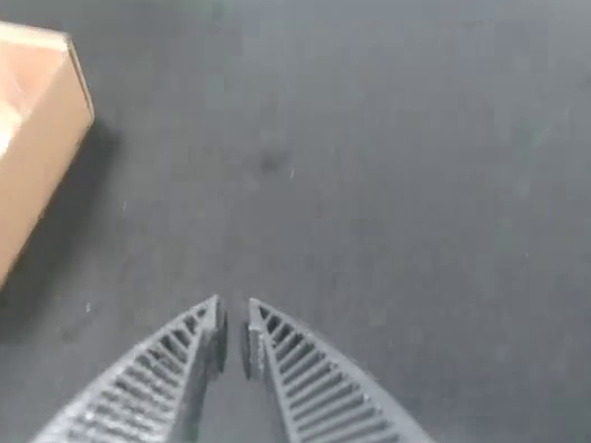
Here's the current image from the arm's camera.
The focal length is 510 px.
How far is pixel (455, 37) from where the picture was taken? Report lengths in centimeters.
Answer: Approximately 33.0 centimeters.
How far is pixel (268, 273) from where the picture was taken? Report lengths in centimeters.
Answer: Maybe 23.8 centimeters.
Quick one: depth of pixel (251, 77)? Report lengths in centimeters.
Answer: 30.8 centimeters, roughly.
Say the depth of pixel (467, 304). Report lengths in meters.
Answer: Roughly 0.233 meters.
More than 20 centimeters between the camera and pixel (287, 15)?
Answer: yes
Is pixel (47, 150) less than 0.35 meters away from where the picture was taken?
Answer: yes
